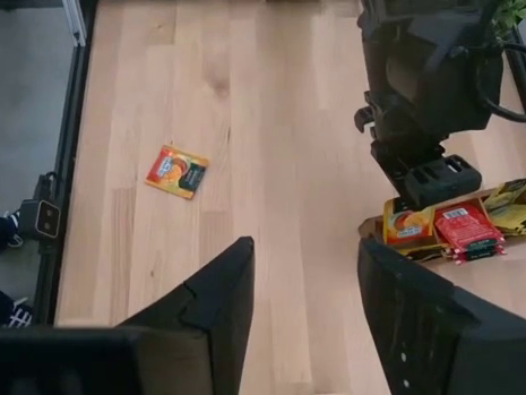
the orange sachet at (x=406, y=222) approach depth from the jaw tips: 12.9 inches
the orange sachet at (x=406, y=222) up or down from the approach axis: down
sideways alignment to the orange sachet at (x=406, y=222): right 6.2 inches
